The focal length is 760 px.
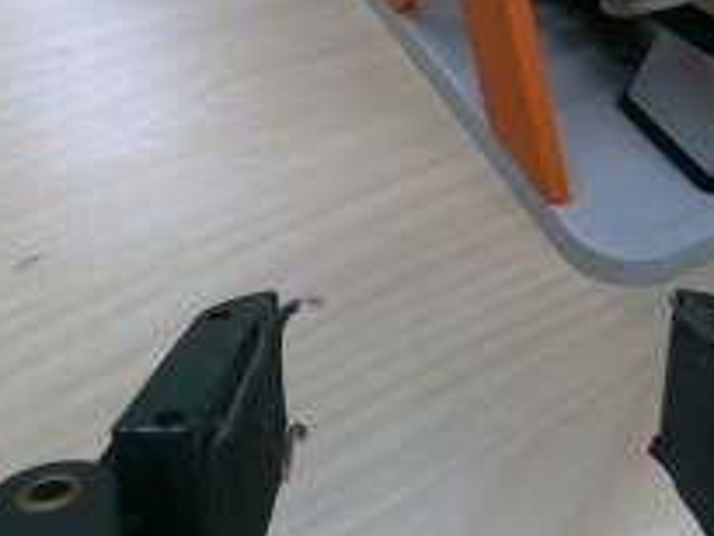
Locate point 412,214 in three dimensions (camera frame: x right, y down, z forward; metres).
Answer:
(0.018, -0.017, 0.243)

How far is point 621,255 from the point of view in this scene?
8.38 inches

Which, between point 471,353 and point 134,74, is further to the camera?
point 134,74

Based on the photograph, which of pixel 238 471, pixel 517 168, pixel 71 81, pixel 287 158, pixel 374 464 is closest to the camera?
pixel 238 471

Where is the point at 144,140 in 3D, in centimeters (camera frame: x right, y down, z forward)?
(-7.4, -4.4, 27.2)

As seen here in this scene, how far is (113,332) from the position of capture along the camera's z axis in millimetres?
225

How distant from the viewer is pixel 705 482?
0.090 m

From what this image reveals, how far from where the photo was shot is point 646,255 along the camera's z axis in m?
0.212

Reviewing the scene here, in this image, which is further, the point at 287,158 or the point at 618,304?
the point at 287,158

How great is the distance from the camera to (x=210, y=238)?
24.4cm

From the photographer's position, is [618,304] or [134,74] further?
[134,74]

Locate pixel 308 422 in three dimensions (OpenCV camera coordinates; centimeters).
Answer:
(-1.3, 4.1, 20.2)

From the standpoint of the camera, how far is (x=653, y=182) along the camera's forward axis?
0.757 feet

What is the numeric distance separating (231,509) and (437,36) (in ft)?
0.748

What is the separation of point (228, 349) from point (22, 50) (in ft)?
0.870

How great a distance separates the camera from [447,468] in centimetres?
19.1

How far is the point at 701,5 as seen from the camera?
20.0 cm

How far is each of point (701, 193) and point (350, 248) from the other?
0.110 metres

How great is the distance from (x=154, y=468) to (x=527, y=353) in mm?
153

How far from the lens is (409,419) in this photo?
200mm

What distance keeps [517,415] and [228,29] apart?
19.6 centimetres

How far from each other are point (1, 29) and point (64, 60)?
37 mm

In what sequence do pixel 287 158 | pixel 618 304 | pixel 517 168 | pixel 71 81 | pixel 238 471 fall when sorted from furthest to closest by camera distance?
pixel 71 81 > pixel 287 158 > pixel 517 168 > pixel 618 304 > pixel 238 471
